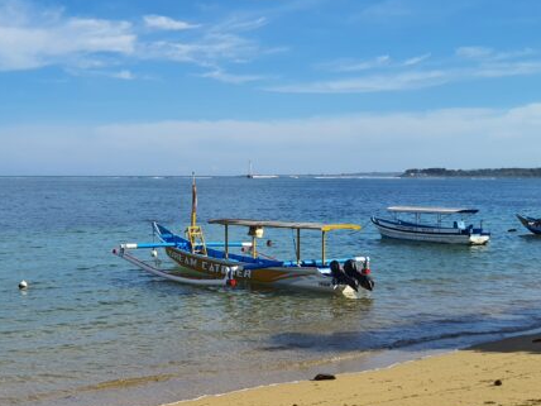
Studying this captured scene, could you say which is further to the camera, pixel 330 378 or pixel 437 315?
pixel 437 315

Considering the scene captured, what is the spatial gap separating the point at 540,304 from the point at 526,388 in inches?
526

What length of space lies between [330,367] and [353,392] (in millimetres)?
2883

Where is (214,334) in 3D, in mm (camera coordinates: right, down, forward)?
(-1437, 3256, 18663)

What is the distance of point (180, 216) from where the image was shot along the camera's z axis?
248ft

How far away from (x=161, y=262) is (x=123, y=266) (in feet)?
5.59

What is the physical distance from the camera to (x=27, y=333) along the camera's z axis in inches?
712

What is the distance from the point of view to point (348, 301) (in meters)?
24.4

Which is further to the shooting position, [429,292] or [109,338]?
[429,292]

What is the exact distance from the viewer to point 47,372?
47.1 feet

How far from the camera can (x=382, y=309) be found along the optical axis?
23.0m

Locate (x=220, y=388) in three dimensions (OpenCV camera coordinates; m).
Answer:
(-0.91, 3.25, 13.23)

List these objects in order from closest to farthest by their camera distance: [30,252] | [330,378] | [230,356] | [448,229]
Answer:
[330,378] → [230,356] → [30,252] → [448,229]

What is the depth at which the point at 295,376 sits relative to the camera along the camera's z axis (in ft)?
46.6

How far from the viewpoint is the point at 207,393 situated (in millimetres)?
12821

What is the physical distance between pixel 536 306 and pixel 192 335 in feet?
36.9

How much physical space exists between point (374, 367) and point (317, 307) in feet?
27.2

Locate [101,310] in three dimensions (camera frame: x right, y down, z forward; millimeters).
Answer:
(-5030, 3177, 21857)

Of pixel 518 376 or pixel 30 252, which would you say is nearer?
pixel 518 376

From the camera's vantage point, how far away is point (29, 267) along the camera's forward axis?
1246 inches

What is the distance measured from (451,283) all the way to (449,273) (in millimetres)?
3470

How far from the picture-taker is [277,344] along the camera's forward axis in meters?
17.5

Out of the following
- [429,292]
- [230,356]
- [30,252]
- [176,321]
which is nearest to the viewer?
[230,356]
